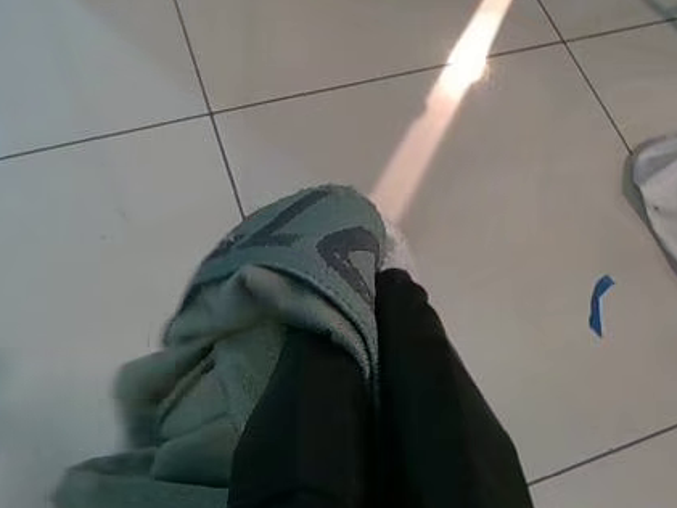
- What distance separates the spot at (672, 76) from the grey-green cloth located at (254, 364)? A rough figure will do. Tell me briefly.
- Estimated: 1.11 m.
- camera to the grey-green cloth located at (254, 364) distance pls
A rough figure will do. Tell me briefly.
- About 0.10 m from the camera.
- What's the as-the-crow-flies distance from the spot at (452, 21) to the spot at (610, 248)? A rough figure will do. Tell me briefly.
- Roughly 0.41 m.
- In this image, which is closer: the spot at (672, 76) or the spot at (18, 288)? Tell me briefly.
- The spot at (18, 288) is closer to the camera.
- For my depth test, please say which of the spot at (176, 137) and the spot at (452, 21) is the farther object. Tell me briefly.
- The spot at (452, 21) is further away.
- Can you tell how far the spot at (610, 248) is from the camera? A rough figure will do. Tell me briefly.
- It's roughly 0.90 m from the lens.
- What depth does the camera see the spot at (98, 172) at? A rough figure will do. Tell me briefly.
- It's 0.81 m away.
